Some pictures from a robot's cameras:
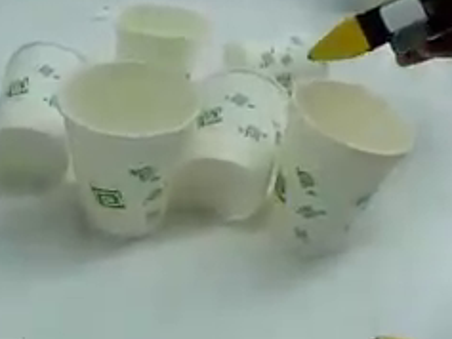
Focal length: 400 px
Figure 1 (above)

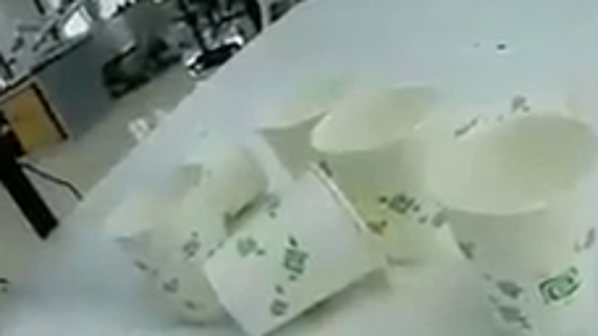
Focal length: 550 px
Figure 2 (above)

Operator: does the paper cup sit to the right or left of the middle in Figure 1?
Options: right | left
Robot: left
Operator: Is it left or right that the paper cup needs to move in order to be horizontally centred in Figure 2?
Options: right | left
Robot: left
